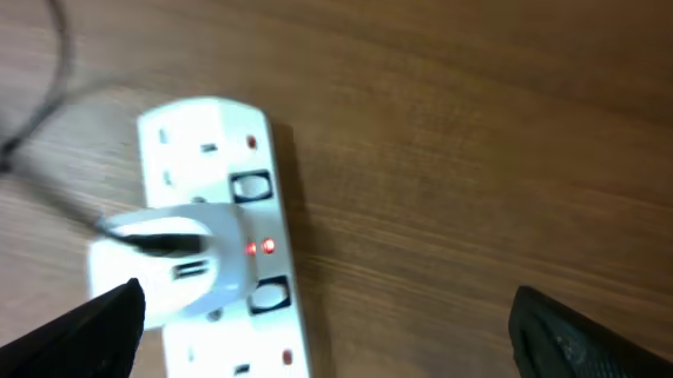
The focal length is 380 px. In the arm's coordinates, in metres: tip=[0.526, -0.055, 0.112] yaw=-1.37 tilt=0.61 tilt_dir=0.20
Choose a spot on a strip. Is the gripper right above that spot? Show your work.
Strip: at (278, 266)
Going straight down, the gripper lands at: (327, 267)
Gap right in the picture ≈ -0.024 m
Gap up in the picture ≈ 0.002 m
Picture right, in the arm's axes = (cos(yaw), sin(yaw)) = (cos(-1.37), sin(-1.37)) = (0.199, -0.980)
Picture up, in the arm's axes = (-sin(yaw), cos(yaw)) = (0.980, 0.199)
Move = gap right · picture right + gap up · picture up = -0.024 · (0.199, -0.980) + 0.002 · (0.980, 0.199) = (-0.003, 0.024) m
Target = tip + move = (0.526, -0.055) + (-0.003, 0.024) = (0.523, -0.031) m
Distance to move = √((-0.003)² + 0.024²) = 0.024 m
Lined up (within 0.02 m)? 0.024 ≥ 0.02, so no
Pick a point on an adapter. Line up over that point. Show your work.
Adapter: at (160, 263)
Going straight down, the gripper lands at: (327, 267)
Gap right in the picture ≈ -0.068 m
Gap up in the picture ≈ 0.006 m
Picture right, in the arm's axes = (cos(yaw), sin(yaw)) = (cos(-1.37), sin(-1.37)) = (0.199, -0.980)
Picture up, in the arm's axes = (-sin(yaw), cos(yaw)) = (0.980, 0.199)
Move = gap right · picture right + gap up · picture up = -0.068 · (0.199, -0.980) + 0.006 · (0.980, 0.199) = (-0.008, 0.068) m
Target = tip + move = (0.526, -0.055) + (-0.008, 0.068) = (0.518, 0.013) m
Distance to move = √((-0.008)² + 0.068²) = 0.068 m
Lined up before moving (within 0.02 m)? 0.068 ≥ 0.02, so no
